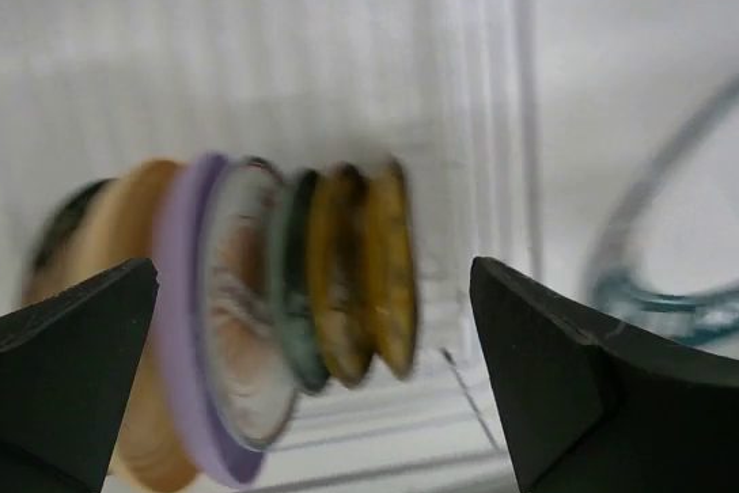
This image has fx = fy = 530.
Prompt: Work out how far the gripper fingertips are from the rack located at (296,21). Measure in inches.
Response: About 11.4 inches.

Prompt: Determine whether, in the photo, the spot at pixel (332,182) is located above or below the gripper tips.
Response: In the photo, the spot at pixel (332,182) is above the gripper tips.

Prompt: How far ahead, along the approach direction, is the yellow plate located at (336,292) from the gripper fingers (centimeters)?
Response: The yellow plate located at (336,292): 7.1 centimeters.

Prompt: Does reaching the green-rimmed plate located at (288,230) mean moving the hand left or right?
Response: Easy: left.

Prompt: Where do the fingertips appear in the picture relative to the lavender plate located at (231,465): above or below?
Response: The fingertips appear above the lavender plate located at (231,465) in the picture.

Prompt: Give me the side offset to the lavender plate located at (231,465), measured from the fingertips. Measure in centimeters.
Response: Roughly 4.2 centimeters left.

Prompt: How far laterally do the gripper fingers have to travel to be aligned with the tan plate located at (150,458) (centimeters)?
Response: That's 8.1 centimeters left.

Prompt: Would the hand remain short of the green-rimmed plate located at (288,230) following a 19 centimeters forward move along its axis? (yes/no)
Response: No.

